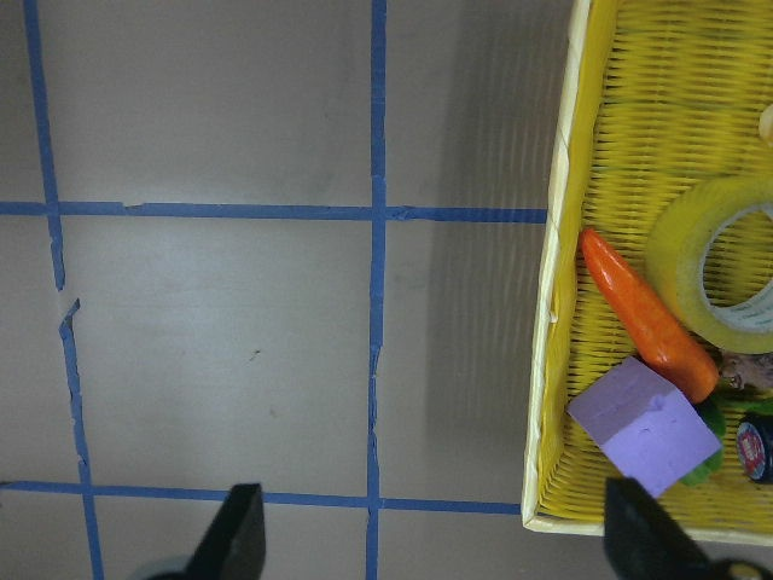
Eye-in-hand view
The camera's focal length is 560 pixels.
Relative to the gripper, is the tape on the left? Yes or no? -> no
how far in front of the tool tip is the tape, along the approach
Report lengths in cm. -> 20.1 centimeters
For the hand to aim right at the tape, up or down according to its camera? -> up
